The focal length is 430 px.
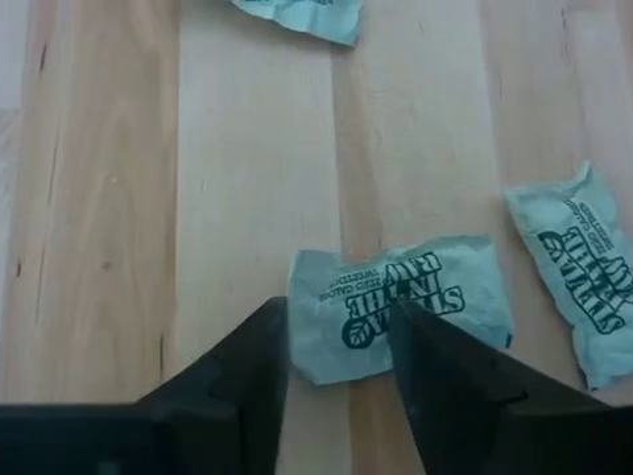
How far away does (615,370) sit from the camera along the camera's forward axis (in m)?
0.11

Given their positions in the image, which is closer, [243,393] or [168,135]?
[243,393]

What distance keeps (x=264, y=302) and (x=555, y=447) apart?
7.3 centimetres

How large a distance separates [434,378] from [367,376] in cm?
3.1

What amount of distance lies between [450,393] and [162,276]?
0.07m

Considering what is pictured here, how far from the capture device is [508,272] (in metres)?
0.12

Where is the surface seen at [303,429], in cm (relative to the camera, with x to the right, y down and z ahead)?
(-0.3, 4.7, 10.5)

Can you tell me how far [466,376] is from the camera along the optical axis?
0.222ft

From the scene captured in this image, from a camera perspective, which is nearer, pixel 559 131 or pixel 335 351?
pixel 335 351

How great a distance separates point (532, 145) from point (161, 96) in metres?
0.10

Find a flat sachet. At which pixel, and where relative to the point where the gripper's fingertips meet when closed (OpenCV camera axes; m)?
(430, 297), offset (0.022, -0.005, -0.003)

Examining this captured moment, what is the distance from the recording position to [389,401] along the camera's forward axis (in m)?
0.11

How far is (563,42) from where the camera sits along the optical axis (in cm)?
13.0

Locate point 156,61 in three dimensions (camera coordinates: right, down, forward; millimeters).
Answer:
(-45, -49, 118)

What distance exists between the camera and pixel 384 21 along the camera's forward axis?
0.13 m

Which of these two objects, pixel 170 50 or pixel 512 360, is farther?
pixel 170 50

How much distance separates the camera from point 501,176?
0.12 m

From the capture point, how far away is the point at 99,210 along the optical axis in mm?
110
